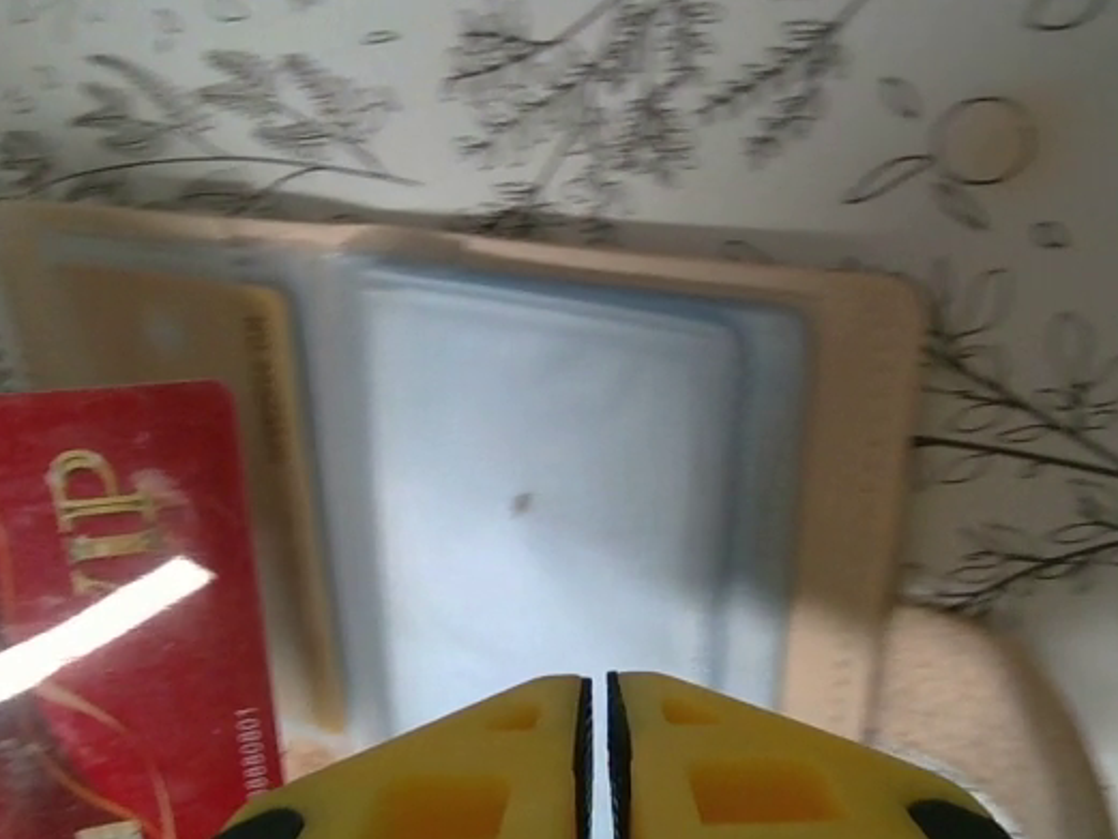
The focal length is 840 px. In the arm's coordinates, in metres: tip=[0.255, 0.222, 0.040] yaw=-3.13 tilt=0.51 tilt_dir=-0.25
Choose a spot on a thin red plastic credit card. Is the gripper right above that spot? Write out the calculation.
Thin red plastic credit card: at (91, 608)
Going straight down, the gripper lands at: (674, 616)
Offset right in the picture ≈ -0.075 m
Offset up in the picture ≈ -0.001 m
Picture right, in the arm's axes = (cos(yaw), sin(yaw)) = (cos(-3.13), sin(-3.13)) = (-1.000, -0.012)
Picture up, in the arm's axes = (-sin(yaw), cos(yaw)) = (0.012, -1.000)
Move = offset right · picture right + offset up · picture up = -0.075 · (-1.000, -0.012) + (-0.001) · (0.012, -1.000) = (0.075, 0.002) m
Target = tip + move = (0.255, 0.222) + (0.075, 0.002) = (0.330, 0.224) m
Length of the move = √(0.075² + 0.002²) = 0.075 m
Lined up (within 0.02 m)? 0.075 ≥ 0.02, so no
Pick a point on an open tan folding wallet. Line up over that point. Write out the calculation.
Open tan folding wallet: at (541, 458)
Going straight down, the gripper lands at: (674, 616)
Offset right in the picture ≈ -0.020 m
Offset up in the picture ≈ 0.020 m
Picture right, in the arm's axes = (cos(yaw), sin(yaw)) = (cos(-3.13), sin(-3.13)) = (-1.000, -0.012)
Picture up, in the arm's axes = (-sin(yaw), cos(yaw)) = (0.012, -1.000)
Move = offset right · picture right + offset up · picture up = -0.020 · (-1.000, -0.012) + 0.020 · (0.012, -1.000) = (0.020, -0.020) m
Target = tip + move = (0.255, 0.222) + (0.020, -0.020) = (0.275, 0.202) m
Length of the move = √(0.020² + (-0.020)²) = 0.028 m
Lined up before moving (within 0.02 m)? 0.028 ≥ 0.02, so no
